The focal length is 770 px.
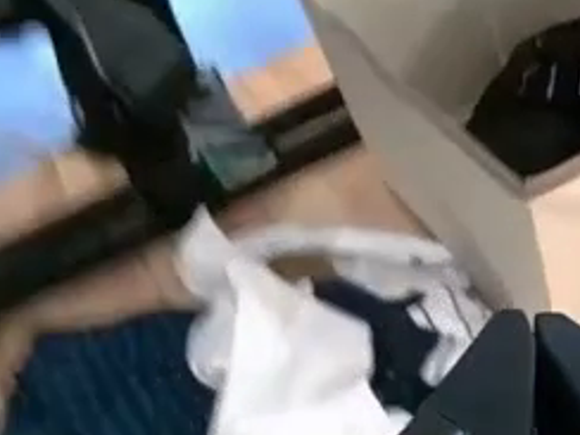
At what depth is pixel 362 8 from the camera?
1.896 ft

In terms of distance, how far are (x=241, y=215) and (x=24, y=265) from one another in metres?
0.17

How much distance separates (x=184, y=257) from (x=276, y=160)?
0.408 feet

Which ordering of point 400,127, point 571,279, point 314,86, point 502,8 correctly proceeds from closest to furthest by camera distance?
point 571,279 → point 400,127 → point 502,8 → point 314,86

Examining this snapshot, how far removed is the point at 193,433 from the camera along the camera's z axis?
0.47 metres

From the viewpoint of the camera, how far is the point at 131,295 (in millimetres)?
655

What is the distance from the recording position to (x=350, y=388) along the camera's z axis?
440 millimetres

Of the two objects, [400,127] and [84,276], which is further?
[84,276]

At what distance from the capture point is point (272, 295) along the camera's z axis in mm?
493

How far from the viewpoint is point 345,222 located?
2.105 feet

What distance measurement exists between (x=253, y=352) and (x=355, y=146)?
0.960 ft

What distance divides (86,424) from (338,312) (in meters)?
0.17

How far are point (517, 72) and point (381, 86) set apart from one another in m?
0.13

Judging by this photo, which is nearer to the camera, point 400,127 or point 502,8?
point 400,127

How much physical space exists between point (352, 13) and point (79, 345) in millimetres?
304

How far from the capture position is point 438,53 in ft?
2.02

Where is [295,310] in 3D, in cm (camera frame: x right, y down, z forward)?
(0.6, 5.7, 48.4)

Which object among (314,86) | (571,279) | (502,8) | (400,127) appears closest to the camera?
(571,279)

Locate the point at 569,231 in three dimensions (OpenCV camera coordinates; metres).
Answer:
(0.134, 0.007, 0.354)

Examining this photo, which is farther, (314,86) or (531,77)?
(314,86)

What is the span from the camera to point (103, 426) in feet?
1.66

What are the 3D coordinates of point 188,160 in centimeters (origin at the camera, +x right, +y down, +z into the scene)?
(-7.9, -4.8, 67.7)

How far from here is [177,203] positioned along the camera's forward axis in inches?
26.62
